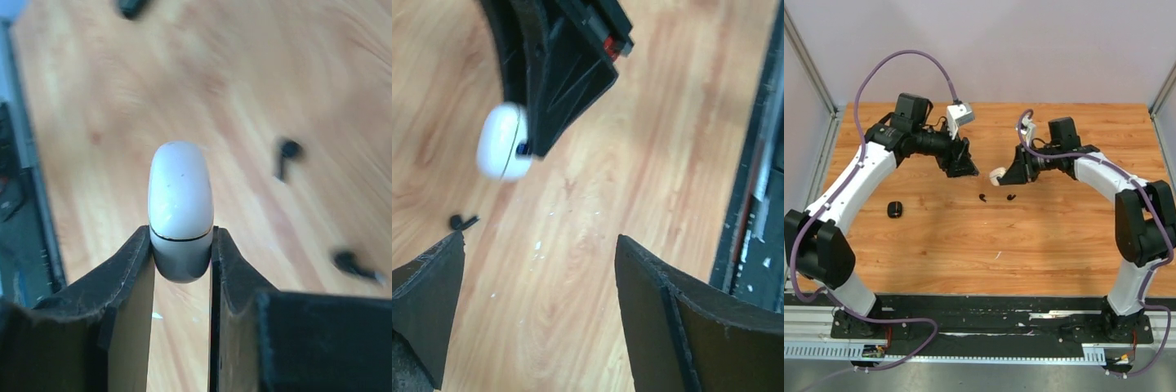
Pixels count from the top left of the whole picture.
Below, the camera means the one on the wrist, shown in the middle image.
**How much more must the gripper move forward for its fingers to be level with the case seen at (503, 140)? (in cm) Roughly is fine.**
Approx. 10 cm

